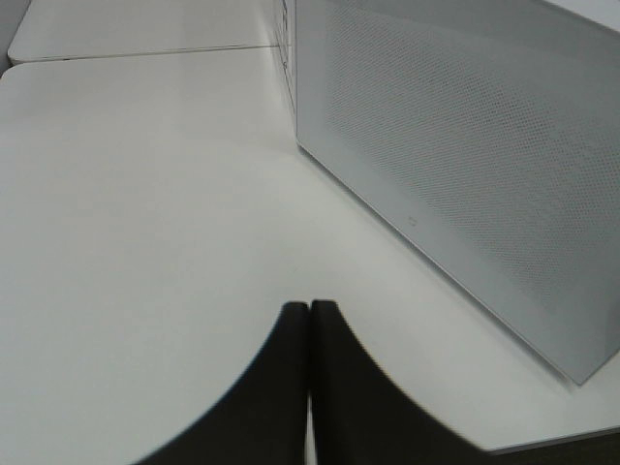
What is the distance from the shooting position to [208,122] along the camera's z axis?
568mm

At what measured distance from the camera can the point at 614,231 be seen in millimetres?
270

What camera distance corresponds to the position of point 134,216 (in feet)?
1.549

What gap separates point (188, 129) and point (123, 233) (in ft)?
0.524

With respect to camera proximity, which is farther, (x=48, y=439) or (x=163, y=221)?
(x=163, y=221)

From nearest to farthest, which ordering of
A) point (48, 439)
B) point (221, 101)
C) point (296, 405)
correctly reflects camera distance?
point (296, 405) < point (48, 439) < point (221, 101)

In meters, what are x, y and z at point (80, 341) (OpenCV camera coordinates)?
(-0.182, 0.104, 0.385)

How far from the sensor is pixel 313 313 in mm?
109

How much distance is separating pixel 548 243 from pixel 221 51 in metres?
0.513

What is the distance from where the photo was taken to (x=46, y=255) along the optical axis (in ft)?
1.446

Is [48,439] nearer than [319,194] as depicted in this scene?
Yes

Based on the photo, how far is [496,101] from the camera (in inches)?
11.63

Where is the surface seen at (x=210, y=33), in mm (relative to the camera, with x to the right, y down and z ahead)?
(-142, -258, 698)

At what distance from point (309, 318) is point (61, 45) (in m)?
0.712

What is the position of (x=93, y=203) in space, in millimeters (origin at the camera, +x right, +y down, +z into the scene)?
(-215, -7, 482)

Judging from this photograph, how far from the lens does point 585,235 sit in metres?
0.286

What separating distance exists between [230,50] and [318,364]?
25.29 inches

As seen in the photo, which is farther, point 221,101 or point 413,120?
point 221,101

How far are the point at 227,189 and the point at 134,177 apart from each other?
0.330 feet

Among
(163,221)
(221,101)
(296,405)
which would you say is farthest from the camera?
(221,101)

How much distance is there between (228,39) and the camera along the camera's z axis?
27.11 inches

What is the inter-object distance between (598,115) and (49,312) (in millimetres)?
418

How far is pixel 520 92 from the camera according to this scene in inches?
10.99
